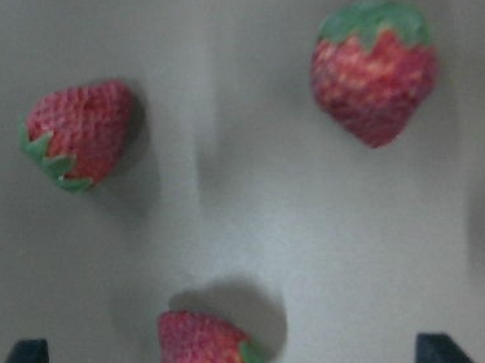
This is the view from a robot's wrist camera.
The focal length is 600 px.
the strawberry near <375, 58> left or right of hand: Right.
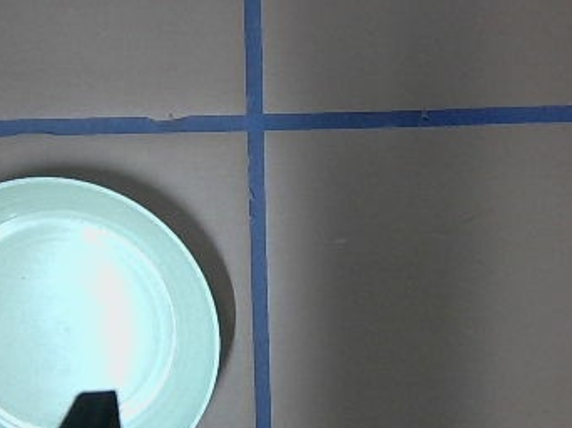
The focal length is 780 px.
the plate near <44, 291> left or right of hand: Left.
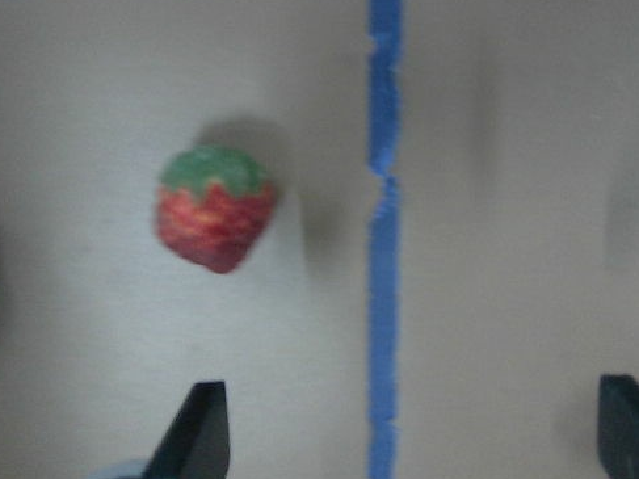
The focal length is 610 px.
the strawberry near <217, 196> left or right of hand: Left.
